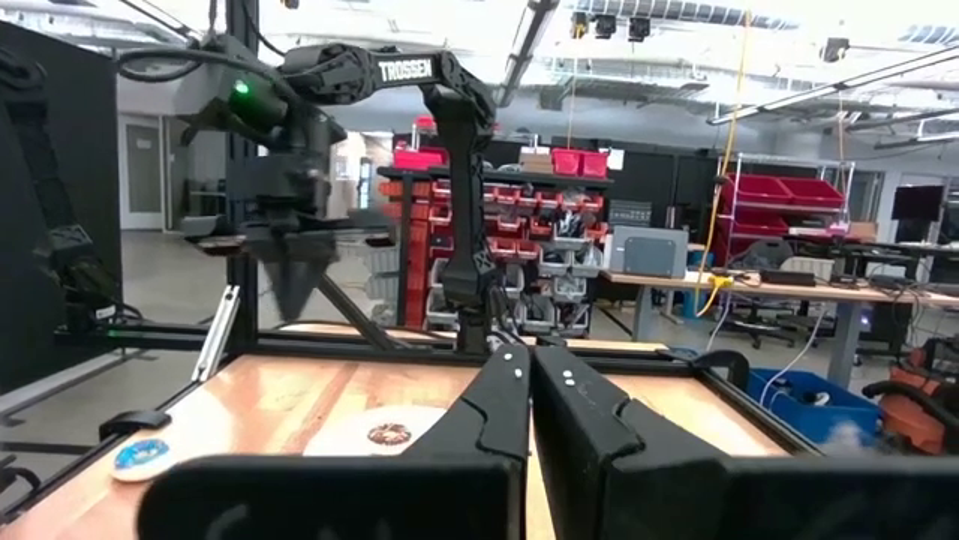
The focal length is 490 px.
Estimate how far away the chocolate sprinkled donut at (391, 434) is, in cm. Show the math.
Real size ≈ 4.4 cm
Edge pixels: (367, 434), (411, 434)
Size in the image = 411 − 367 = 44 px
Depth = focal length × real size / size in the image = 490 × 4.4 / 44 = 49.0 cm
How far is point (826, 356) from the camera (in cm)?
327.6
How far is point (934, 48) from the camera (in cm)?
378.0
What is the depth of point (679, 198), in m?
3.962
